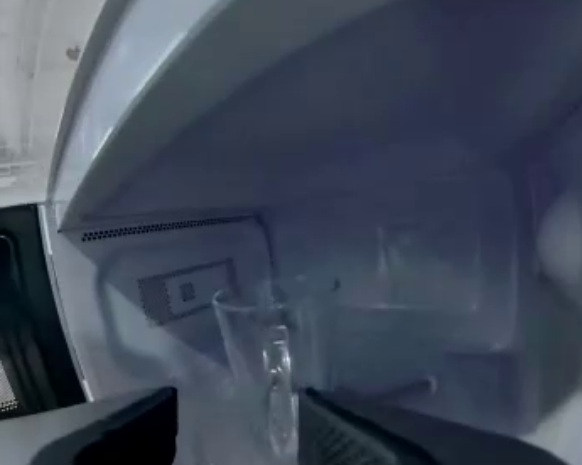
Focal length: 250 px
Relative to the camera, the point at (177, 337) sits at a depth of 240 mm.
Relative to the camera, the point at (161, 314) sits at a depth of 226 mm.
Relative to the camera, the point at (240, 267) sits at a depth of 328 mm.
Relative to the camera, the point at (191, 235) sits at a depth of 264 mm.
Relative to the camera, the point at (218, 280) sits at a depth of 297 mm.
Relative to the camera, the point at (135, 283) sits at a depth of 205 mm.
